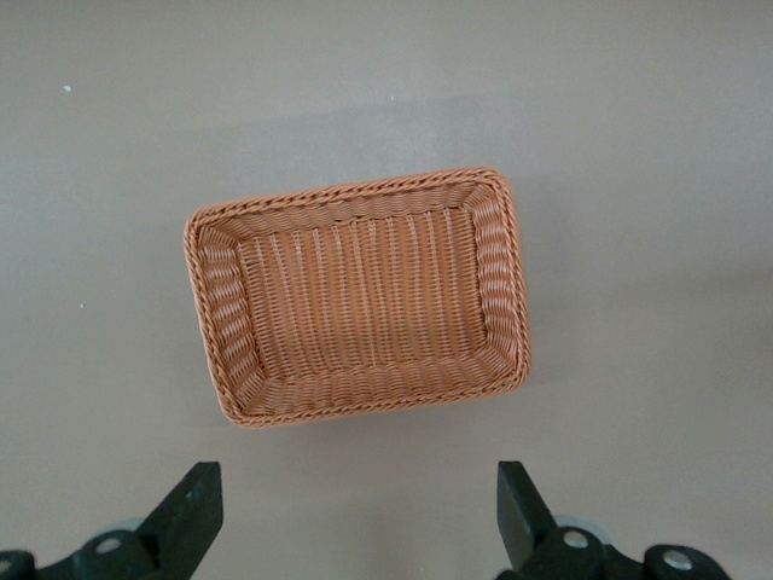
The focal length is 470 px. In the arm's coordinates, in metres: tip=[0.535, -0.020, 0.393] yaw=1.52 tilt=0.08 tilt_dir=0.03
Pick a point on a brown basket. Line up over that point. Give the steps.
Brown basket: pixel (362, 406)
Where the gripper would land: (379, 293)
Offset right in the picture ≈ -0.019 m
Offset up in the picture ≈ -0.115 m
Picture right, in the arm's axes = (cos(yaw), sin(yaw)) = (cos(1.52), sin(1.52)) = (0.051, 0.999)
Picture up, in the arm's axes = (-sin(yaw), cos(yaw)) = (-0.999, 0.051)
Move = offset right * picture right + offset up * picture up = -0.019 * (0.051, 0.999) + (-0.115) * (-0.999, 0.051) = (0.114, -0.025) m
Target = tip + move = (0.535, -0.020) + (0.114, -0.025) = (0.649, -0.045) m
Length of the move = sqrt(0.114^2 + (-0.025)^2) = 0.117 m
Lined up to begin with (within 0.02 m)? 0.117 >= 0.02, so no
